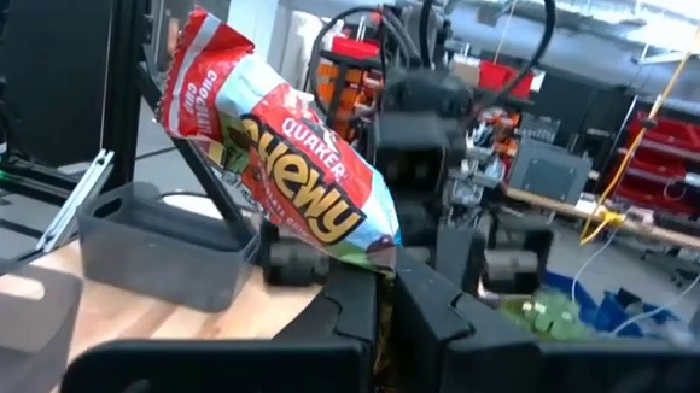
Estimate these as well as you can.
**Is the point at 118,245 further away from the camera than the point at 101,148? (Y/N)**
N

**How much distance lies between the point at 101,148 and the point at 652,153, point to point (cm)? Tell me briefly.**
About 459.5 cm, straight-line.

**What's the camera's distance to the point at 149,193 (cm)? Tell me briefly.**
Roughly 53.8 cm from the viewpoint.

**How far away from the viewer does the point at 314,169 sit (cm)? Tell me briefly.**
The point at 314,169 sits about 8.6 cm away.

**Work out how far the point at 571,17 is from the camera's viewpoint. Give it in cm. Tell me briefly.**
The camera is 402.3 cm from the point at 571,17.

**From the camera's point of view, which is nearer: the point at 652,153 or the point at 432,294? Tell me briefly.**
The point at 432,294.

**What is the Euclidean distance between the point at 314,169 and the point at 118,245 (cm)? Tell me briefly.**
Roughly 40.7 cm.

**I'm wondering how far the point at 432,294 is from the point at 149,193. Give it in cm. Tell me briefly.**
Approximately 55.1 cm.

